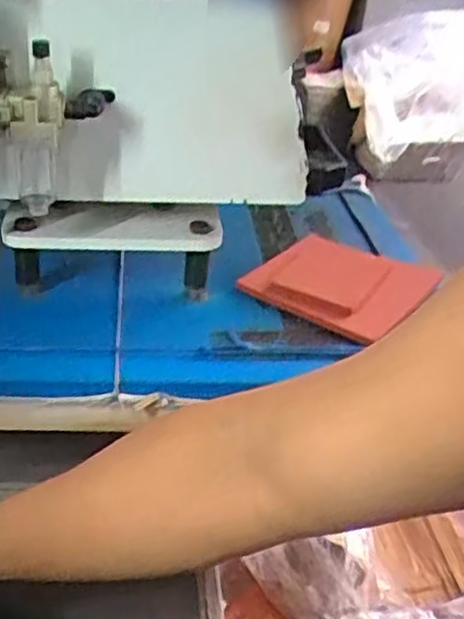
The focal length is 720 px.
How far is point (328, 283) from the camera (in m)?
0.651
